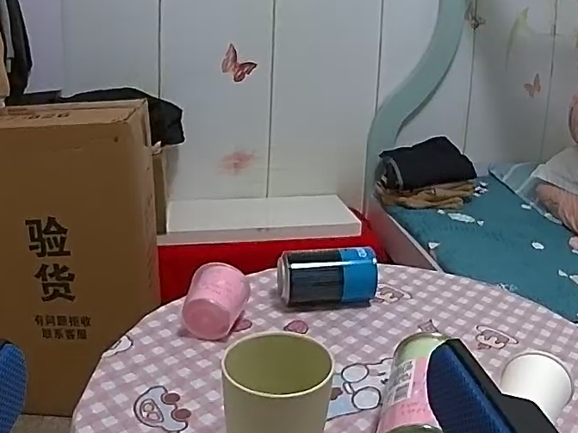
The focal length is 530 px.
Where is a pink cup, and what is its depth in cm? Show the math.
Pixel: (218, 293)
Endpoints: (201, 338), (229, 265)
Size in pixels = sqrt((229 - 201)**2 + (338 - 265)**2) = 78 px
Real size ~ 8.6 cm
Depth = focal length * real size / size in pixels = 530 * 8.6 / 78 = 58.4 cm
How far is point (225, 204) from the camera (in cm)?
188.3
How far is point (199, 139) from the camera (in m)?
1.876
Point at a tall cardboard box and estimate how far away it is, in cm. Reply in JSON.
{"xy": [55, 181], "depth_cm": 114.4}
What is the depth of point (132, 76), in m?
1.787
